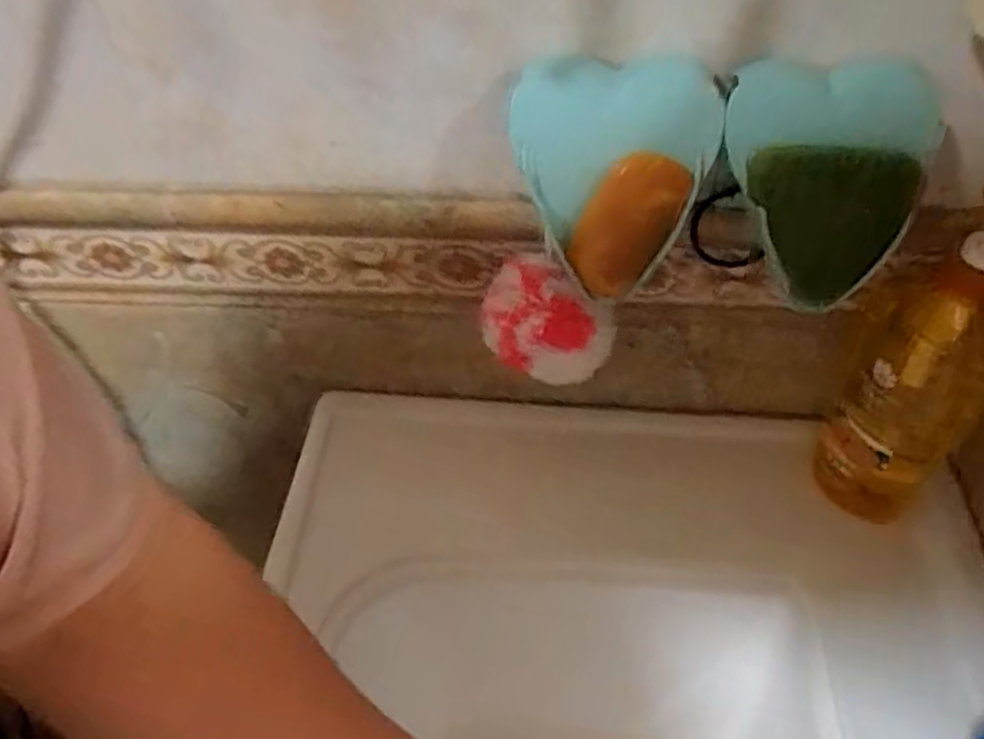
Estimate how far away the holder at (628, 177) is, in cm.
39.2
